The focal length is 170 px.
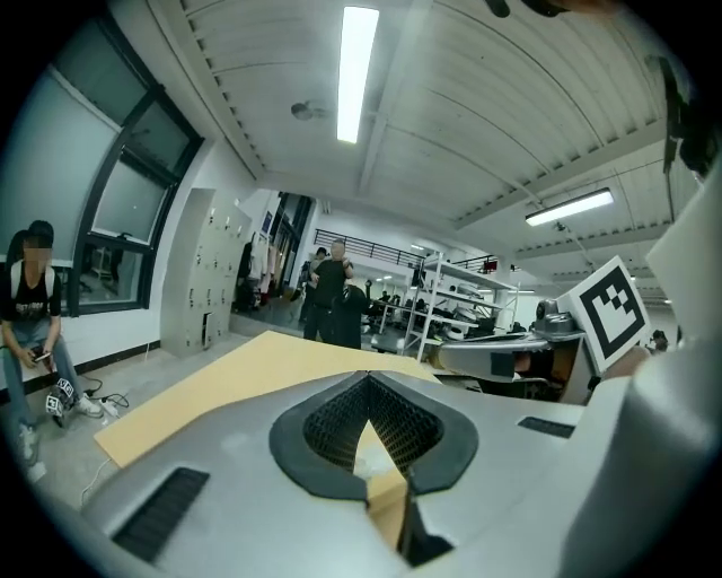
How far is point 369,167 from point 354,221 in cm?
374.4

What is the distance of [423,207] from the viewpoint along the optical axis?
2749mm

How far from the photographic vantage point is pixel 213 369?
43.1 centimetres

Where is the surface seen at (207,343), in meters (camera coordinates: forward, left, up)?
(1.570, 1.864, -0.656)

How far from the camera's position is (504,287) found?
8.780 feet

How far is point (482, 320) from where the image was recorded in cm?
204.3

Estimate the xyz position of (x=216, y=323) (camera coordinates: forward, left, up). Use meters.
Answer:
(1.752, 1.861, -0.438)

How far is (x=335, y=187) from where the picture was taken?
260.3 centimetres

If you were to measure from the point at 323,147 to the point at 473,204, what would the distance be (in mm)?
2329

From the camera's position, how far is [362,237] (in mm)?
5535

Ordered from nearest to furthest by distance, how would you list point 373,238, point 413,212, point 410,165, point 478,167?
point 478,167
point 410,165
point 413,212
point 373,238

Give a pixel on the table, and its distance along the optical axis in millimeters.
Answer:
[227, 385], 396 millimeters

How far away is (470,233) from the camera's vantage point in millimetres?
2992

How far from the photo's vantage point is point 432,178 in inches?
78.69

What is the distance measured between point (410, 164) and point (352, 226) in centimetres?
383.9

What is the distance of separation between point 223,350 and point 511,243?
209.36 inches

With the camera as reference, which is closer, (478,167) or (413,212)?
(478,167)

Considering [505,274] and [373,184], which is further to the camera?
[505,274]
